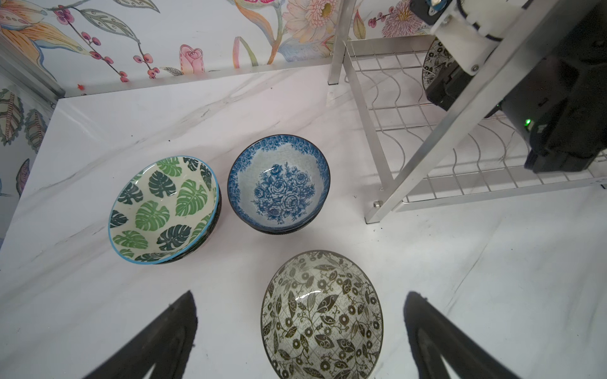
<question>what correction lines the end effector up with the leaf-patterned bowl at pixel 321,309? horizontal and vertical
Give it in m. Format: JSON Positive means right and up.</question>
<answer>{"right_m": 0.023, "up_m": -0.132}</answer>
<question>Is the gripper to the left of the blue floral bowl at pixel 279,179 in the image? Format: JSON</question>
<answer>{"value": false}</answer>
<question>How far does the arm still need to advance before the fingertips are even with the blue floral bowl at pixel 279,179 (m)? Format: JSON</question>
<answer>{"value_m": 0.200}</answer>
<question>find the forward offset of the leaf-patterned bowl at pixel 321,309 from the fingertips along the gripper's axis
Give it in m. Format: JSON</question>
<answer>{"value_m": 0.088}</answer>
